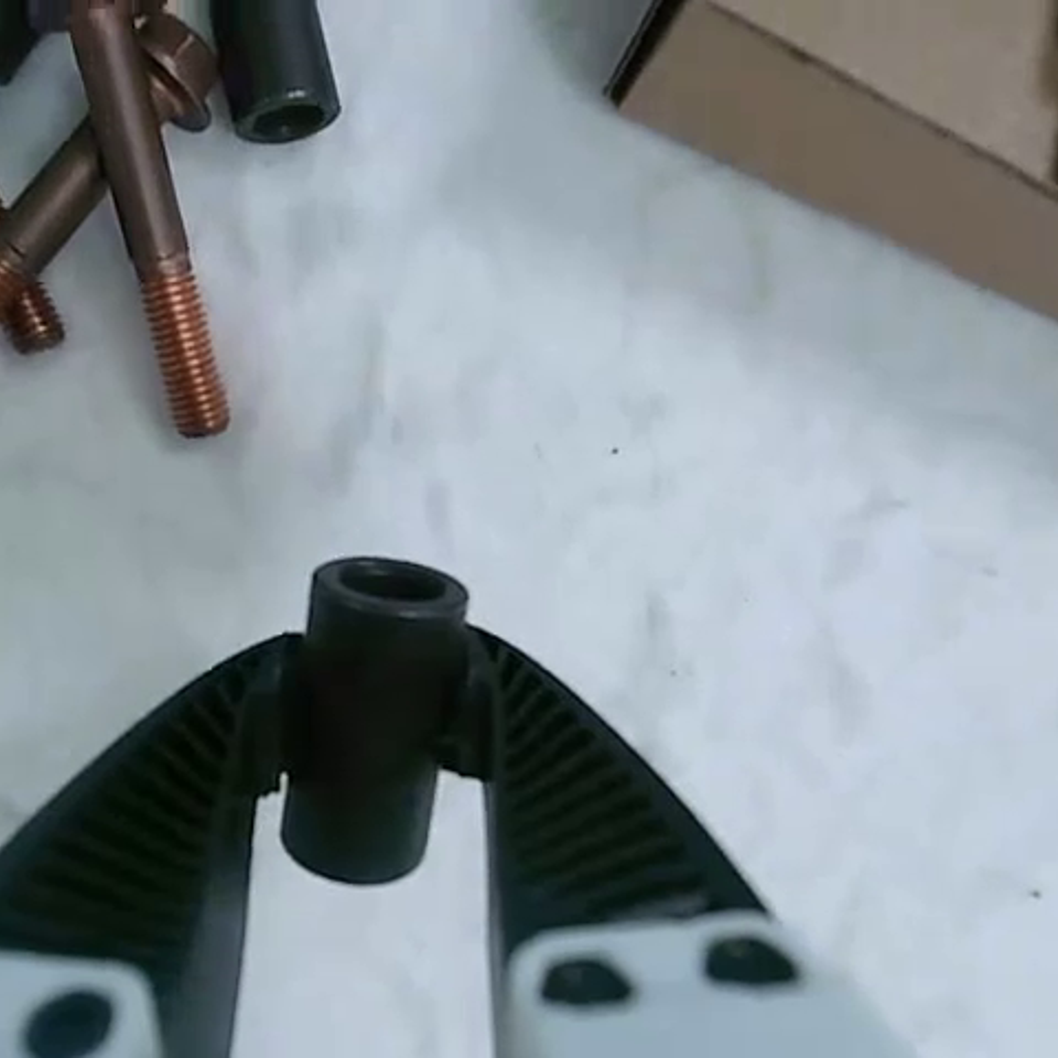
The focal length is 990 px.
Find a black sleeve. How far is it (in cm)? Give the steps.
Pixel: (371, 761)
Endpoints: (384, 883), (388, 561)
Apparent size = √((388 − 384)² + (883 − 561)²) = 322 px
Physical size ≈ 4.0 cm
Distance from the camera = focal length × physical size ÷ apparent size = 990 × 4.0 ÷ 322 = 12.3 cm
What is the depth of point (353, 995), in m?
0.176
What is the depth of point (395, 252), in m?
0.176
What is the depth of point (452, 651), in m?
0.118
